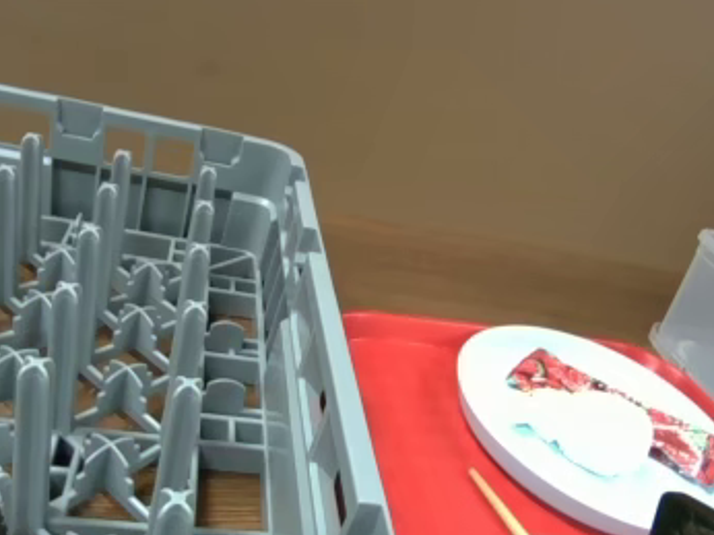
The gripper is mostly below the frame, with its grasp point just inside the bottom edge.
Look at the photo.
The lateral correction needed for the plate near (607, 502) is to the right.
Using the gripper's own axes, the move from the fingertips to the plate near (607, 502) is 15 centimetres right, 18 centimetres down and 20 centimetres forward.
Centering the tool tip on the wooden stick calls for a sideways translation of 9 centimetres right.
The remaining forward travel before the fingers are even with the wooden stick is 20 centimetres.
